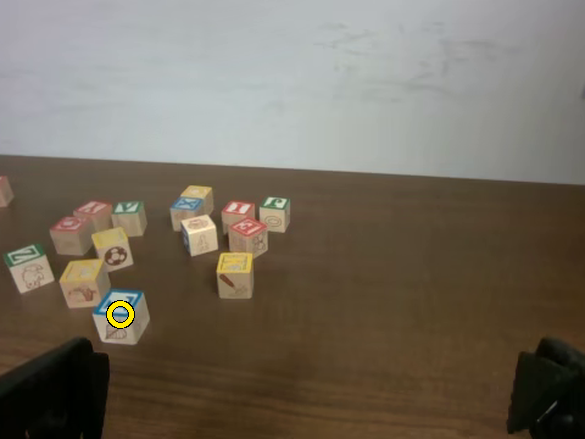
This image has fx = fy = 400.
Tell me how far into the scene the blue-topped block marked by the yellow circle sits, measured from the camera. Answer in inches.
Approx. 12.0 inches.

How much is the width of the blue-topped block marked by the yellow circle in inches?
Approx. 1.7 inches.

